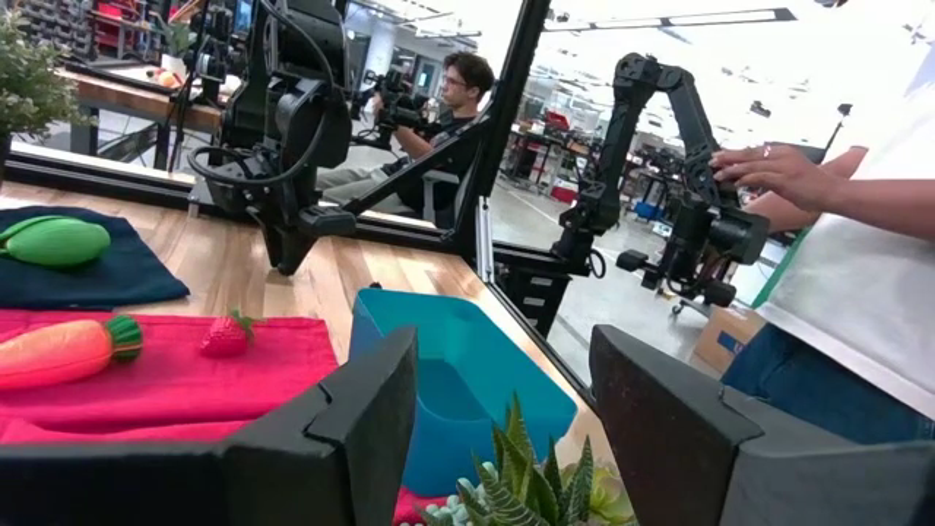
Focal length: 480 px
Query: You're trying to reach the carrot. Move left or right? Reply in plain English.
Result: Left, as far as I can tell.
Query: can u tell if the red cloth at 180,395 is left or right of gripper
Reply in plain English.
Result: Easy: left.
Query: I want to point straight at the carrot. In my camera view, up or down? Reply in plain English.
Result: Should be down.
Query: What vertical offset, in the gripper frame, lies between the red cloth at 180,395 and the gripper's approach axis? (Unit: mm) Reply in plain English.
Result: Move 140 mm down.
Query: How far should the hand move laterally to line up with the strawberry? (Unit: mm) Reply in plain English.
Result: About 210 mm left.
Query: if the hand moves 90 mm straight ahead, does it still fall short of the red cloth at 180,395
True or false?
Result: true
